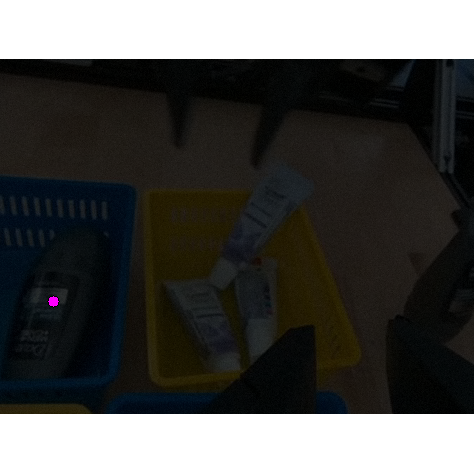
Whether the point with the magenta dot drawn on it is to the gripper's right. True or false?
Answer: False
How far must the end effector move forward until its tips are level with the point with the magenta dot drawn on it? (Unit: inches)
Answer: Approx. 5.4 inches
